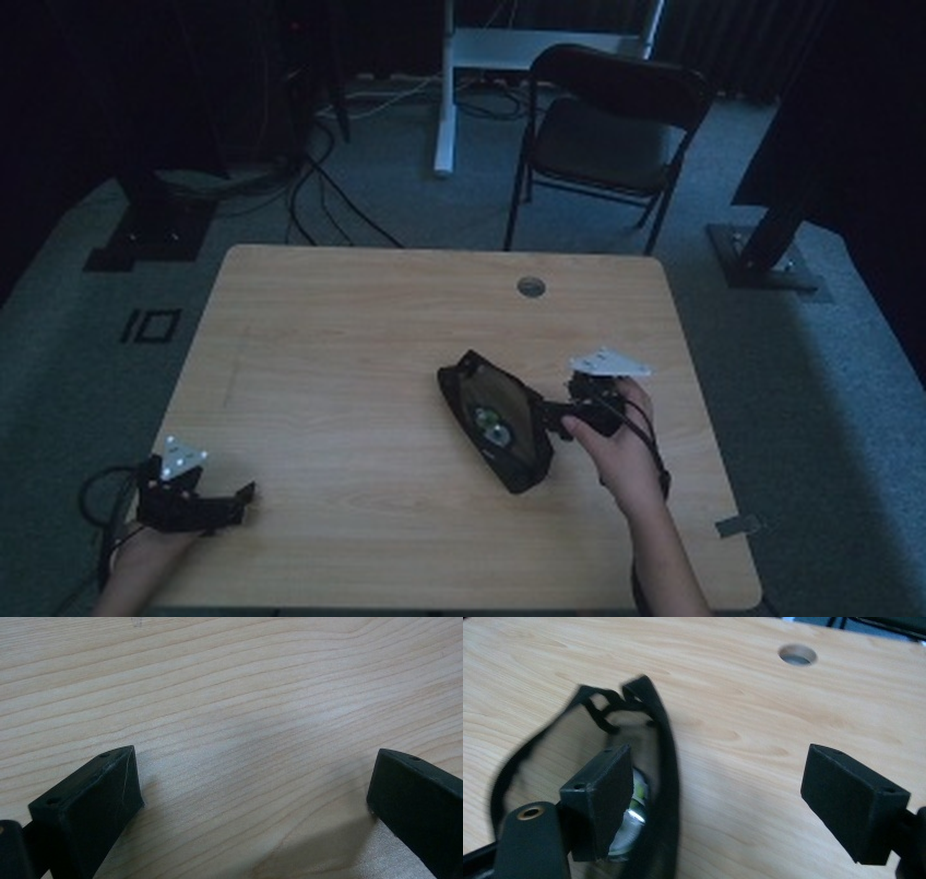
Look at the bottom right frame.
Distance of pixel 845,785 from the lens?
About 7.6 cm
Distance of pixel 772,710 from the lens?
About 26.1 cm
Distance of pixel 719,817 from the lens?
About 19.5 cm
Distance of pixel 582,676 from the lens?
About 31.1 cm
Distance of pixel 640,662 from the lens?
About 32.3 cm
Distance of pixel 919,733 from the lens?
About 23.4 cm
